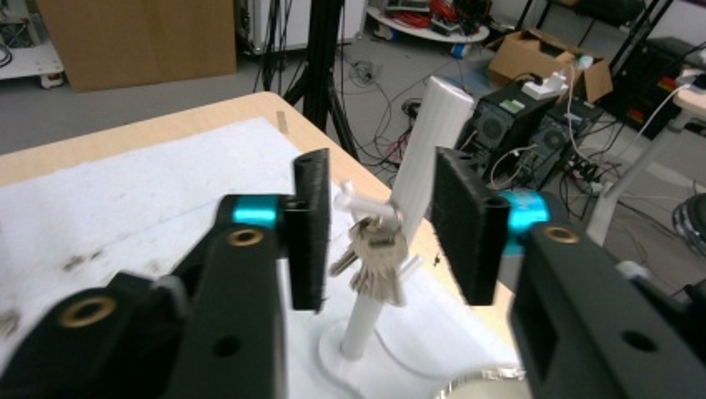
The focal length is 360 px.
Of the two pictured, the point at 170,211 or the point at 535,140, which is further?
the point at 535,140

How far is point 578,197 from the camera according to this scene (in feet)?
5.28

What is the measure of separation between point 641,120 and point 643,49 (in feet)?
1.43

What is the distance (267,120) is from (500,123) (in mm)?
1121

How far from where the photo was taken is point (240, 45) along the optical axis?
76.40 inches

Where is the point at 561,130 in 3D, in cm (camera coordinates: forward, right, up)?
(141.8, 82.5, 27.0)

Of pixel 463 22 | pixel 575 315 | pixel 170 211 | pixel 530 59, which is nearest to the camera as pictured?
pixel 575 315

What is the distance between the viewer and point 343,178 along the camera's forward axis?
492 millimetres

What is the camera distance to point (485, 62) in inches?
107.61

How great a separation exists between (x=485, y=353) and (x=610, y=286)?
31.5 cm

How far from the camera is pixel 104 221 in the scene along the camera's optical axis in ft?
1.23

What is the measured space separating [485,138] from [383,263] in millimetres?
1412

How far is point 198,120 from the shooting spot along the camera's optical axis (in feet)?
1.79

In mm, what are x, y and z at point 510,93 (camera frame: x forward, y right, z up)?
(1502, 657, 438)

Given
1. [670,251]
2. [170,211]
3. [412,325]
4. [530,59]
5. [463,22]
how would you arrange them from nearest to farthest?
[412,325] < [170,211] < [670,251] < [530,59] < [463,22]

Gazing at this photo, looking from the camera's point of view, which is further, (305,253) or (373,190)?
(373,190)

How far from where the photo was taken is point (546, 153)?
1487 millimetres

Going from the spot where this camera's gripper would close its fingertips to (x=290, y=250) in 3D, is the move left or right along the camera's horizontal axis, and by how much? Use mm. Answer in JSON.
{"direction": "left", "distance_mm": 24}

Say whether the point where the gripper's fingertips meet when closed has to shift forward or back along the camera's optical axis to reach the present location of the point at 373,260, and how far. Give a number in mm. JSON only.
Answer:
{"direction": "forward", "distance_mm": 83}

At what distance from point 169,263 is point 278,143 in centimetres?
22.8

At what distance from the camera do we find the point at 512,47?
232.4 centimetres

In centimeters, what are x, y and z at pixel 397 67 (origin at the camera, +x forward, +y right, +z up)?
(241.0, 29.7, 87.9)

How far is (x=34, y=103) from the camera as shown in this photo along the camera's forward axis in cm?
143.5

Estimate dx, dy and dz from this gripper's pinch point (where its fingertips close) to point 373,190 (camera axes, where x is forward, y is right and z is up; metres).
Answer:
(0.378, 0.020, 0.018)

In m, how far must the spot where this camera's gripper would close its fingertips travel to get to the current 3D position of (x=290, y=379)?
0.24

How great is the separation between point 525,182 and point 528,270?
1.69 metres

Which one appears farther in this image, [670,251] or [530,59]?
[530,59]
